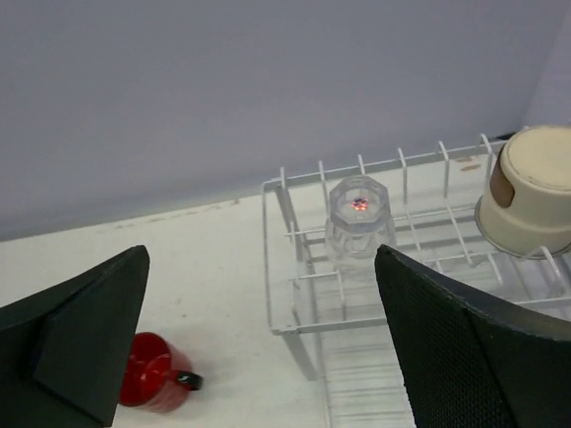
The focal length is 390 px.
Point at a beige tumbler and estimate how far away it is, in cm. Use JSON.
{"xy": [531, 191], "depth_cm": 26.4}
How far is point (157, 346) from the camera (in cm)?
52.4
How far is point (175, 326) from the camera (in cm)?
59.4
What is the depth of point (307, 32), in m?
0.48
